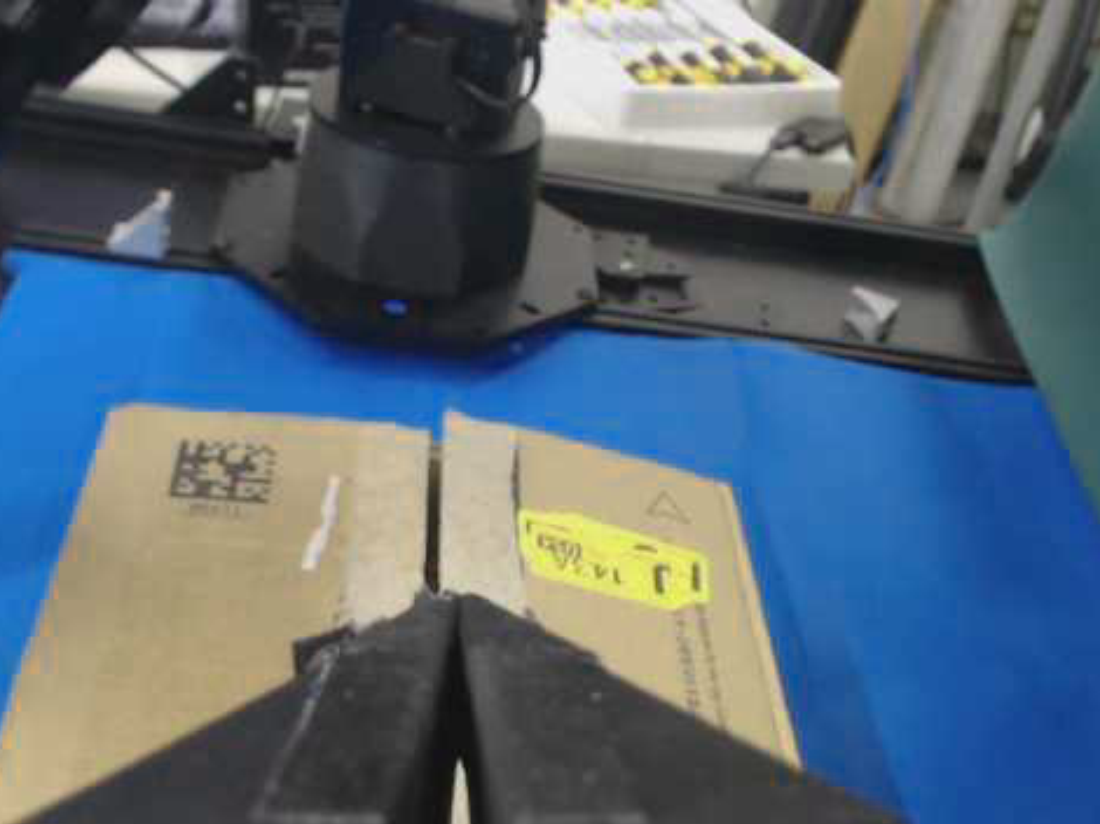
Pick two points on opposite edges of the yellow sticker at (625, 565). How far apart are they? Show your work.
True span ≈ 6.2 cm
Endpoints: (519, 533), (712, 591)
Apparent span = sqrt((712 - 519)^2 + (591 - 533)^2) = 202 px
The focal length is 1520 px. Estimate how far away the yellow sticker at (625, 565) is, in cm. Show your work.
Depth = focal length * true span / apparent span = 1520 * 6.2 / 202 = 46.7 cm
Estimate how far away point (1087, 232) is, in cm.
79.9
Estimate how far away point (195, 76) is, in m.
1.05
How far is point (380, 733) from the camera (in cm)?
11.0
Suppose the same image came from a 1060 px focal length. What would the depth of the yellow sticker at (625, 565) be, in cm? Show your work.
Depth = focal length * true span / apparent span = 1060 * 6.2 / 202 = 32.5 cm
